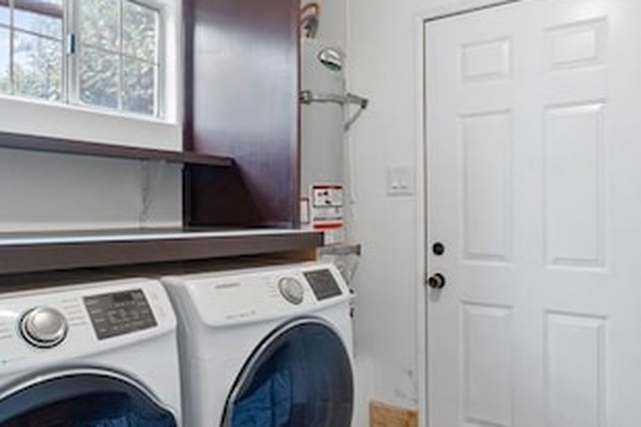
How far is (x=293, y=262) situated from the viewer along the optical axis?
1.94 meters

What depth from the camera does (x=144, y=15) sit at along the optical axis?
2.51 m

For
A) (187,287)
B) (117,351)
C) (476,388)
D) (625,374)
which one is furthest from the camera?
(476,388)

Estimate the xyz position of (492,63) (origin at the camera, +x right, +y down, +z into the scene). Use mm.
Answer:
(697, -608, 2219)

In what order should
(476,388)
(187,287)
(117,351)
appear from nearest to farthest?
(117,351) < (187,287) < (476,388)

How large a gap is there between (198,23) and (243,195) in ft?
2.70

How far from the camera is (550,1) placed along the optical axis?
2.07 metres

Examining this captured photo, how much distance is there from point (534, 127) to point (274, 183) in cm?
104

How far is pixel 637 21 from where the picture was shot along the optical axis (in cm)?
188

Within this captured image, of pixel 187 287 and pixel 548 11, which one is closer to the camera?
pixel 187 287

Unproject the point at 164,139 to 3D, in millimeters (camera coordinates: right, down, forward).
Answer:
(-682, -330, 2500)

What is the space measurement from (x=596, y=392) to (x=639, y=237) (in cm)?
58

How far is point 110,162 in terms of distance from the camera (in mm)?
2304

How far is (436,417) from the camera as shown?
2.40m

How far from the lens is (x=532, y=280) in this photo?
2144 mm

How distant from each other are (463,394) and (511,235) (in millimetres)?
698

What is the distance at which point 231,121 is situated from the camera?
94.9 inches

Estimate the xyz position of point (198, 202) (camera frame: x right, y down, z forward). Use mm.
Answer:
(-554, -56, 2590)

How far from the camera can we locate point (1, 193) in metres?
1.96

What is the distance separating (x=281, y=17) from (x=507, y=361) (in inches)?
64.5

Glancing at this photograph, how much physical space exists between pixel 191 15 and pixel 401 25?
0.95m

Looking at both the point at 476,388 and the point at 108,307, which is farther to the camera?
the point at 476,388

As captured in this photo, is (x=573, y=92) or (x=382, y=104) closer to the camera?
(x=573, y=92)
